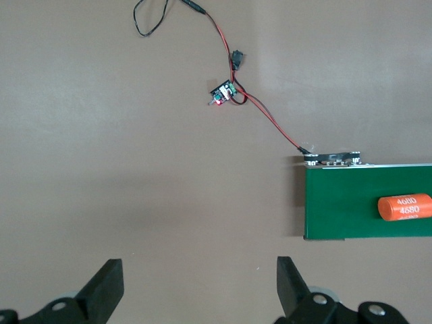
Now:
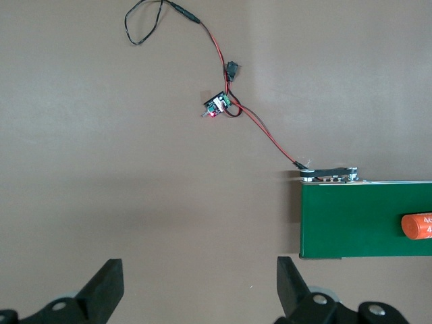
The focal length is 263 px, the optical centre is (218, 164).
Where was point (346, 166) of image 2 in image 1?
[349, 150]
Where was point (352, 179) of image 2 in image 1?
[355, 162]
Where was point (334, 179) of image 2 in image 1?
[337, 163]
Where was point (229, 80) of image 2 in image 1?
[234, 69]
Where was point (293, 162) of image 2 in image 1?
[298, 147]
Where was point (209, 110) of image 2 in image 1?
[215, 98]
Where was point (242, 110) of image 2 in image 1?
[247, 98]
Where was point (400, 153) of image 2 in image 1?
[403, 138]
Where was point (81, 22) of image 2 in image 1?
[92, 16]
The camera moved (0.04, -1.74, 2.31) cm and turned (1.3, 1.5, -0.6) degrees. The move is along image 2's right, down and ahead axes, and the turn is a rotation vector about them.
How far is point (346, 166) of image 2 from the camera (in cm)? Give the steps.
Same point in image 1: (349, 150)
Lens distortion: small
Without the rotation = (349, 150) rotated by (-1.3, -1.5, 0.6) degrees = (341, 157)
Parallax in y = 157 − 166 = -9 px, too small to triangulate
Depth by eye ≈ 56.6 cm
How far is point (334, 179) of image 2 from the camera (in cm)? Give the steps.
Same point in image 1: (337, 163)
Lens distortion: small
Without the rotation = (337, 163) rotated by (-1.3, -1.5, 0.6) degrees = (329, 170)
Parallax in y = 170 − 179 = -9 px, too small to triangulate
Depth by eye ≈ 51.4 cm
